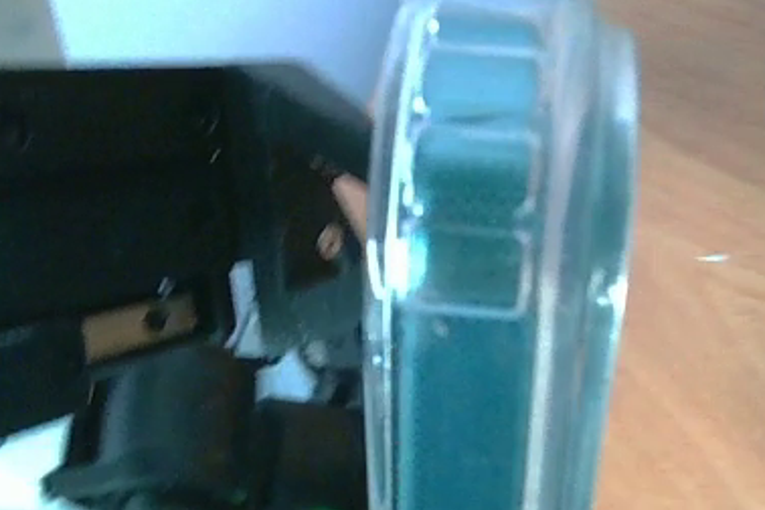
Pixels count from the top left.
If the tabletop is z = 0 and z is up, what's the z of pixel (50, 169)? 19.3 cm
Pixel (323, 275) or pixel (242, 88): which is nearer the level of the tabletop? pixel (323, 275)
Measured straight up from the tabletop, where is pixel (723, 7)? 0.0 cm
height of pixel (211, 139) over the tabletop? 16.3 cm
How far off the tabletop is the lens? 19.6 cm
